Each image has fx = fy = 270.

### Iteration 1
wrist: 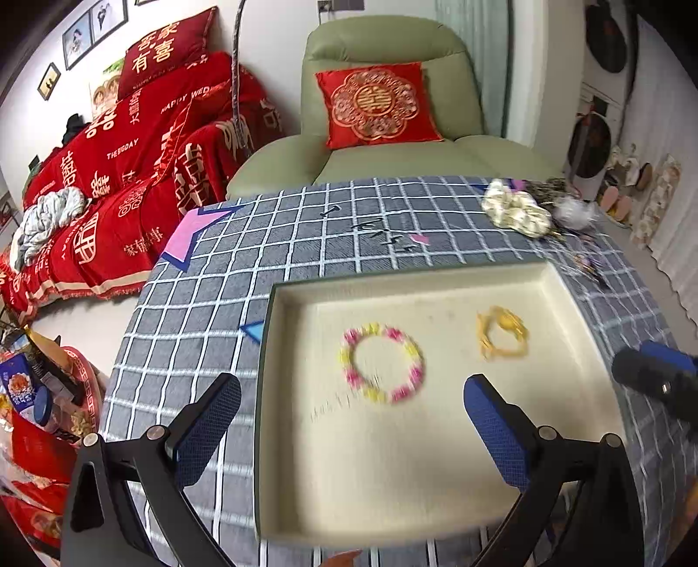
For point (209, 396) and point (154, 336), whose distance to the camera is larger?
point (154, 336)
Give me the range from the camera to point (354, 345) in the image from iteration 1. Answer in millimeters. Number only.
223

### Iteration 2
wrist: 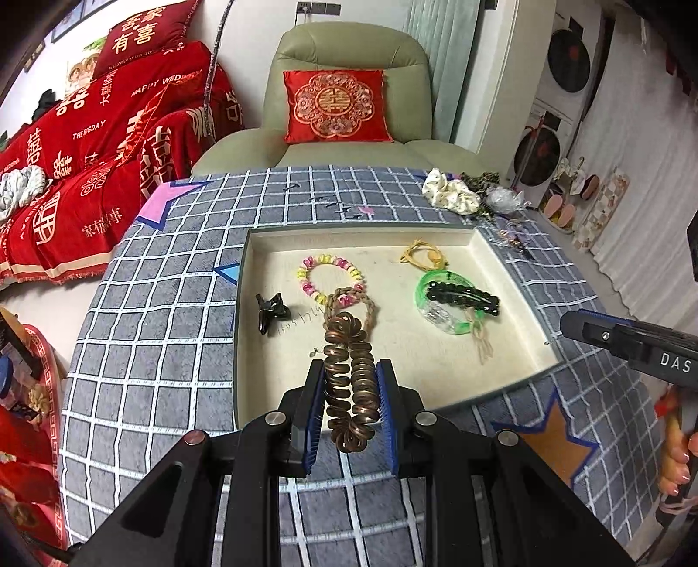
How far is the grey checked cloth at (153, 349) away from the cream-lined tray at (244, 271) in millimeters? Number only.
120
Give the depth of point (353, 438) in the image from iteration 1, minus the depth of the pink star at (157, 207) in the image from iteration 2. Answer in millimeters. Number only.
-171
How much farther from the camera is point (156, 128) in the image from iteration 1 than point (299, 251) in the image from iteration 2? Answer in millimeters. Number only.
627
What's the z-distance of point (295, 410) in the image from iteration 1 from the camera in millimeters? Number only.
191
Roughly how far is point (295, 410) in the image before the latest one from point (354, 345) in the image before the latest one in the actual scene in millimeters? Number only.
73
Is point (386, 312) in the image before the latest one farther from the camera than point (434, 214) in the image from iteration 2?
No.
